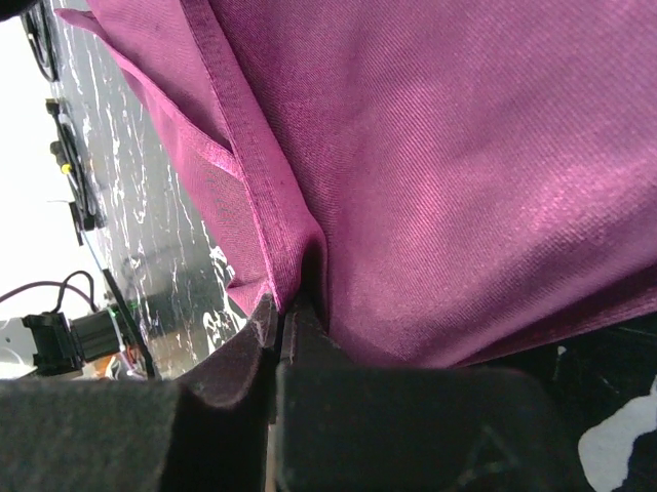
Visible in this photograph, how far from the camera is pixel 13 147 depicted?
0.654 metres

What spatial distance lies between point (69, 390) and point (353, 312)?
96 mm

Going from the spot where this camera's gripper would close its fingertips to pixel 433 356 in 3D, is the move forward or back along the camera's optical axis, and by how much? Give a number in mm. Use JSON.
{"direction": "back", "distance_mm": 45}

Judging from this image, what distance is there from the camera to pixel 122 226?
0.420 meters

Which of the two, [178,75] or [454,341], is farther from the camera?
[178,75]

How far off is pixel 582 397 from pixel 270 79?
0.113m

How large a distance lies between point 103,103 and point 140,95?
130mm

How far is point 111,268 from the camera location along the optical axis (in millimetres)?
594

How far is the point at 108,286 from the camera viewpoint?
628mm

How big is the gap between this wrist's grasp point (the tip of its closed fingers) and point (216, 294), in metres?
0.107

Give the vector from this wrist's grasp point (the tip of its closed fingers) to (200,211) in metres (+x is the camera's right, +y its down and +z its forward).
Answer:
(-0.042, -0.034, 0.047)

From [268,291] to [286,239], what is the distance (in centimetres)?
2.8

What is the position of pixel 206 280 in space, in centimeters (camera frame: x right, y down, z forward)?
(-6.9, 2.0, 25.0)

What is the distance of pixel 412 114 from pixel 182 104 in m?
0.131

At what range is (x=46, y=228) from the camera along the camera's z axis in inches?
29.57

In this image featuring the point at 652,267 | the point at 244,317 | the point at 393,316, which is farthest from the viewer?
the point at 244,317

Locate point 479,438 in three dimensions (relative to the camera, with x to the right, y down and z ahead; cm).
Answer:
(1.0, 1.3, 3.1)

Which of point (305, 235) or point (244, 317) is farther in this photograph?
point (244, 317)

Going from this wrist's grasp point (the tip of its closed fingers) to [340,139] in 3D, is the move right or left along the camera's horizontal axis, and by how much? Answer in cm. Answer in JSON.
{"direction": "right", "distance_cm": 1.7}

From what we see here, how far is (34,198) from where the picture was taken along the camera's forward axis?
71.1cm

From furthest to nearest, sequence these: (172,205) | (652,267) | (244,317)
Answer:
1. (172,205)
2. (244,317)
3. (652,267)

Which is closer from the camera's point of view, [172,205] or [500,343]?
[500,343]

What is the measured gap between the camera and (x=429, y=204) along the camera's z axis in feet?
0.311

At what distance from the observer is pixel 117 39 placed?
23.9 centimetres

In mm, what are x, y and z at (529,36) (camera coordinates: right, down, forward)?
(31, -32, 69)

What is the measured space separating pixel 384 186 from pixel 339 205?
20mm

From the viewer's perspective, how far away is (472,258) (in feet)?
0.288
